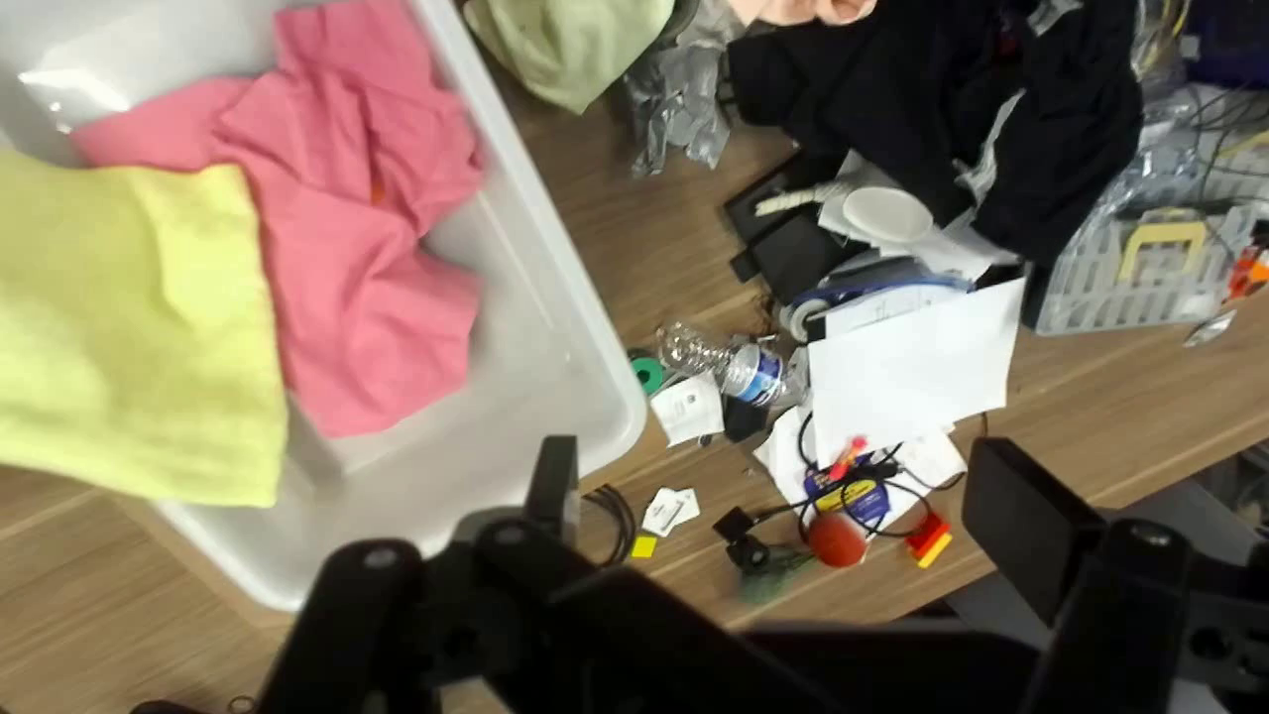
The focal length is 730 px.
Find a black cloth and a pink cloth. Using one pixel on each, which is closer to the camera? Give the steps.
Black cloth: pixel (932, 108), depth ≈ 66.6 cm
Pink cloth: pixel (347, 269), depth ≈ 42.8 cm
Comparison: 42.8 < 66.6
Answer: pink cloth
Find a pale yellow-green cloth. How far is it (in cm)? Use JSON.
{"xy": [575, 45], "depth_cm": 62.4}
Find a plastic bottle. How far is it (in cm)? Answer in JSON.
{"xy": [753, 373], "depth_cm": 83.9}
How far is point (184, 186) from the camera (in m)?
0.404
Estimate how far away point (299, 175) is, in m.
0.409
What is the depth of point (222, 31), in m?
0.389
